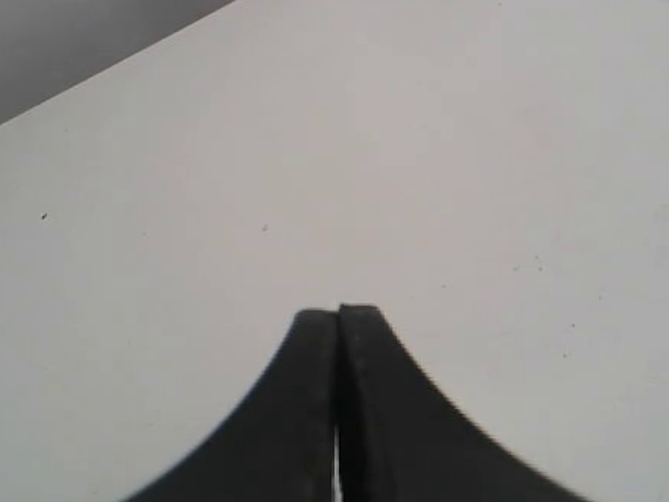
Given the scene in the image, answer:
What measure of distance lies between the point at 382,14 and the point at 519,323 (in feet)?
0.960

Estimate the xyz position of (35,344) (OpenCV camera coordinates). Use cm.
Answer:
(-16.8, 5.2, 42.8)

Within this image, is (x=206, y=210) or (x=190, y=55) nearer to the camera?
(x=206, y=210)

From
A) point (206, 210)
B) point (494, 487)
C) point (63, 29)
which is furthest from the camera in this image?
point (63, 29)

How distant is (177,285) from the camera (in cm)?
41.1

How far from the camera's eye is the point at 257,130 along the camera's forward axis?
1.577 feet

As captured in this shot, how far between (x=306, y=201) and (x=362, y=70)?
0.381 ft

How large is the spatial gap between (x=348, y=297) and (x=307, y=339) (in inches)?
9.47

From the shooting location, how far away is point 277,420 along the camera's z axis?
8.3 cm

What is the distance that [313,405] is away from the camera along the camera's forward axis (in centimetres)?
8.8

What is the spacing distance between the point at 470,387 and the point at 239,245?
0.548 ft

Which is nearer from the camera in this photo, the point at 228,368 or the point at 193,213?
the point at 228,368

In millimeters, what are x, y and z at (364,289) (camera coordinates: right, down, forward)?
(14, 18, 351)

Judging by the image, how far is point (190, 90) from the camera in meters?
0.550

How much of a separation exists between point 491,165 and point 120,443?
0.718 feet

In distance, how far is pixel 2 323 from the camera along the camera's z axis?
455 millimetres

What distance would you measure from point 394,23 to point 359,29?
0.027 m

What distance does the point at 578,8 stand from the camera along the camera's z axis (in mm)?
424

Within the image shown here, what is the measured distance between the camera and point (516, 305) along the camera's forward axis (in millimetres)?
308

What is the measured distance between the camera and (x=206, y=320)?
38.4 centimetres

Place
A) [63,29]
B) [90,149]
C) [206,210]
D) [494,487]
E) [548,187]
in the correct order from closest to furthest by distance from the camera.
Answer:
[494,487]
[548,187]
[206,210]
[90,149]
[63,29]

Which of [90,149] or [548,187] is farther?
[90,149]

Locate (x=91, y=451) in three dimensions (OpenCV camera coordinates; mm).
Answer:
(-113, 92, 358)
